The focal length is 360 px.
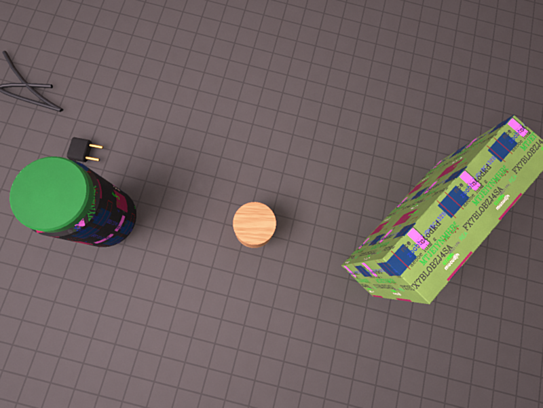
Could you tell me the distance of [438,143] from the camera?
0.546 m

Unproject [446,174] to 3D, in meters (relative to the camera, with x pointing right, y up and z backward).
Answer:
(0.202, 0.034, -0.414)

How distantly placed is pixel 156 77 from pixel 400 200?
40.9 centimetres

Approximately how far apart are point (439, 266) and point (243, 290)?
25.3 cm

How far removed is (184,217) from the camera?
502 millimetres

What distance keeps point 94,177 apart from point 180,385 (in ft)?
0.923

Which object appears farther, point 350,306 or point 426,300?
point 350,306

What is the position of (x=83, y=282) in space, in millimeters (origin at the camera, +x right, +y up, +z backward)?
(-251, -105, -478)

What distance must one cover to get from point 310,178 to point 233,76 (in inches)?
7.83

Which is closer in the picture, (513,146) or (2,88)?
(513,146)

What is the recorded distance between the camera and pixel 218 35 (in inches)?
22.23

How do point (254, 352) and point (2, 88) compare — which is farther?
point (2, 88)

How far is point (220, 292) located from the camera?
1.588ft

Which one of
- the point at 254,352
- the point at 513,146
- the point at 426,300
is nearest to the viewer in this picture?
the point at 426,300

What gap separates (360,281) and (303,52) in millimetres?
362

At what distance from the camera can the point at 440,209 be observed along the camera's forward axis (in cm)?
35.2

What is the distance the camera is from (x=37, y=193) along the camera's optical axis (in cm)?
35.3

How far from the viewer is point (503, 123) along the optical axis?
0.382m

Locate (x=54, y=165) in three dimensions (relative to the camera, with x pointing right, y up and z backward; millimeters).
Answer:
(-218, 39, -359)

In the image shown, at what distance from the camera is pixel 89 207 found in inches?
14.28

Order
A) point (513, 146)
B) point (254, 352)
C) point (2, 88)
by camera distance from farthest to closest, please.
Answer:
point (2, 88), point (254, 352), point (513, 146)

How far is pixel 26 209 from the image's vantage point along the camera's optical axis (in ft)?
1.145

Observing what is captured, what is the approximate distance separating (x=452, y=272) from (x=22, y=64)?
25.32 inches
